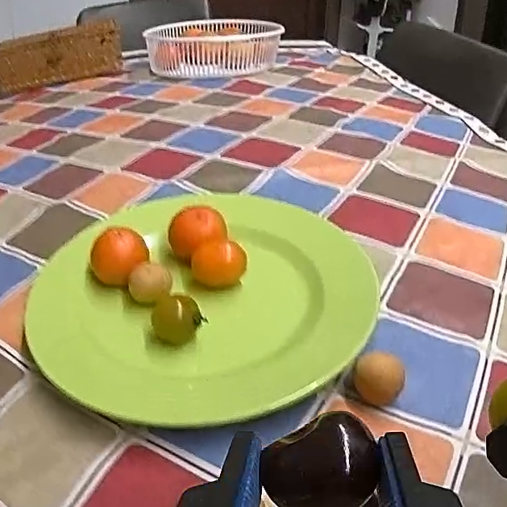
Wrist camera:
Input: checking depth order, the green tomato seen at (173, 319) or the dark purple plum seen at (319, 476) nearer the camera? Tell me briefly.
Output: The dark purple plum is nearer.
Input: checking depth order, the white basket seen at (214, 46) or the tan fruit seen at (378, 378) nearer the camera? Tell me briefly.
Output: The tan fruit is nearer.
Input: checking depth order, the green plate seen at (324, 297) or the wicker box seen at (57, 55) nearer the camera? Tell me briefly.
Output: The green plate is nearer.
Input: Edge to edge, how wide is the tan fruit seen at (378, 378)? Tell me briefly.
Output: Maybe 2.6 cm.
